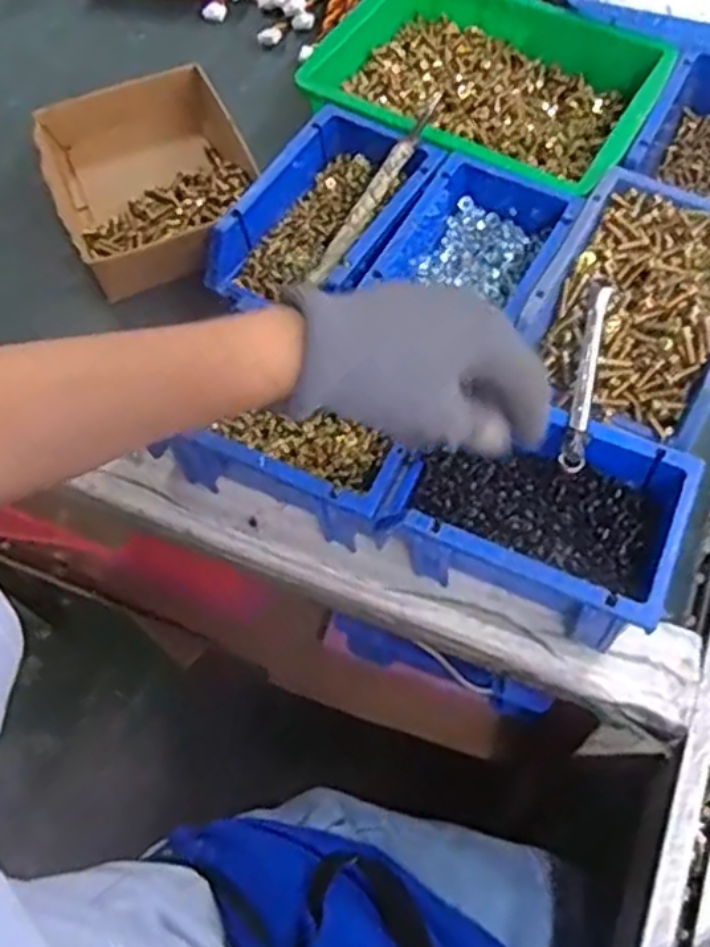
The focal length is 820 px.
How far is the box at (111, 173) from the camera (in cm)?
62.7
